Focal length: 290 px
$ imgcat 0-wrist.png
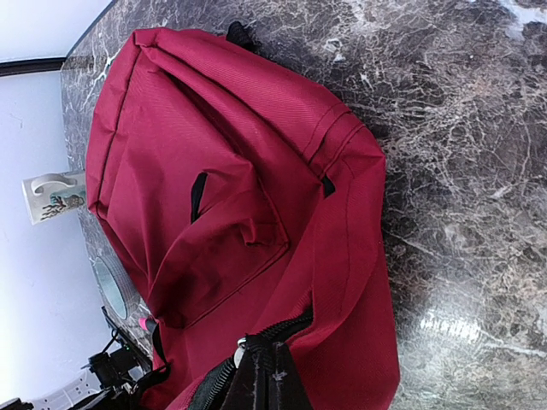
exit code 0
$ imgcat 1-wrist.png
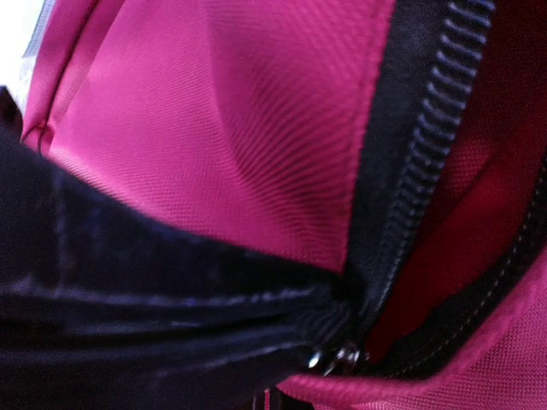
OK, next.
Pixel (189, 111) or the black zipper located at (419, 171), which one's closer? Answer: The black zipper located at (419, 171), by the look of it.
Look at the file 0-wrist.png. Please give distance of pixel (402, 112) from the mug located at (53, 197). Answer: Around 57.6 cm, point to point.
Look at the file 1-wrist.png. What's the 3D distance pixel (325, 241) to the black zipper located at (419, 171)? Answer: They're about 2.6 cm apart.
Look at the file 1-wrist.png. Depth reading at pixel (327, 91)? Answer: About 5.2 cm from the camera.
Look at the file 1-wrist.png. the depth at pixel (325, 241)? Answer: Looks like 6.5 cm.
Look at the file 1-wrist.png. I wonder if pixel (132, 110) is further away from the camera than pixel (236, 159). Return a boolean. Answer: true
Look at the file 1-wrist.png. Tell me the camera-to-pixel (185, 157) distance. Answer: Roughly 8.9 cm from the viewpoint.
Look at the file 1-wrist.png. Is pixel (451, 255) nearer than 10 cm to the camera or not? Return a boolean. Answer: true
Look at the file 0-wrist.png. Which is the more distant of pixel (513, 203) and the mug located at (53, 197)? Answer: The mug located at (53, 197).
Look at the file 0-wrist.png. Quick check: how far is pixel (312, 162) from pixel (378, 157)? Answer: 4.1 cm
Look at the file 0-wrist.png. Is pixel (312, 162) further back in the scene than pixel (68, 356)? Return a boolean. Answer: false
